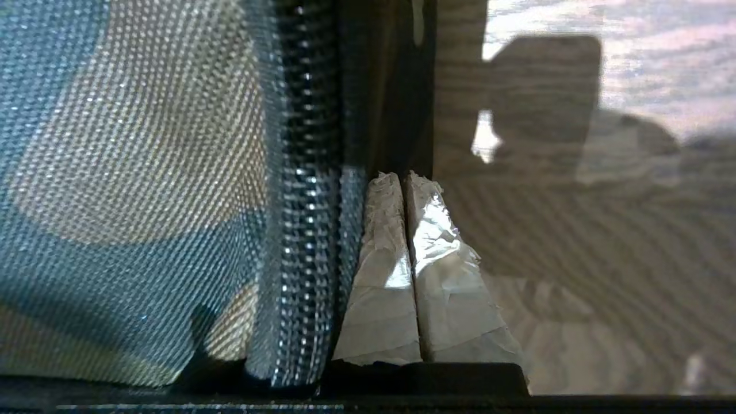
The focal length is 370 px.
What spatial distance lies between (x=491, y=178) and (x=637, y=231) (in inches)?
3.19

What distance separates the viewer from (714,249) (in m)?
0.191

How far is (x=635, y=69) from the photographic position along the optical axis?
0.177m

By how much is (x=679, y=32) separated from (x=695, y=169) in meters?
0.066

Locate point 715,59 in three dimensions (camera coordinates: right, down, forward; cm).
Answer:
(15.9, -6.9, 17.0)

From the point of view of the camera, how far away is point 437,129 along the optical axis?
0.666ft

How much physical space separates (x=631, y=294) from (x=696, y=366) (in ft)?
0.183

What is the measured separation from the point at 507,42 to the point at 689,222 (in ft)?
0.432

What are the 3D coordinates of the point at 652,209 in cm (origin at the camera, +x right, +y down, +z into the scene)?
(14.7, 0.0, 19.2)

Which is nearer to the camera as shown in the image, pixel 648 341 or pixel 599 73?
pixel 599 73

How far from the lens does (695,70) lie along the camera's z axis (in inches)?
6.77

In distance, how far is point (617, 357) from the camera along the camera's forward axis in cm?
21.6

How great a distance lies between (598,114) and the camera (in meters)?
0.186

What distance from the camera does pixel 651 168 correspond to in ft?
0.614

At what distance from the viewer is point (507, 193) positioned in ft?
0.673

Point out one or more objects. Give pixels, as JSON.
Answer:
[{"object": "zipper", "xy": [298, 190]}]

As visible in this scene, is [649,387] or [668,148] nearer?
[668,148]
